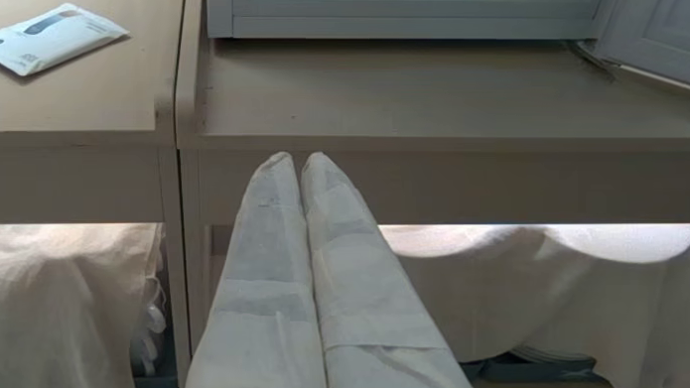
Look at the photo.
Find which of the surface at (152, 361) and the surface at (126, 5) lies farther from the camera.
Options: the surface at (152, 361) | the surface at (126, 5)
the surface at (152, 361)
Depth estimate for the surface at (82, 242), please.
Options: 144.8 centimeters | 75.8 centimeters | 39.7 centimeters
75.8 centimeters
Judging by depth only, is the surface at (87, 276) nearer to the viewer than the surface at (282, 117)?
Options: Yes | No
No
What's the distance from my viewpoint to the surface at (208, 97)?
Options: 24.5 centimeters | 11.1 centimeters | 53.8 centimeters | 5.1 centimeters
53.8 centimeters
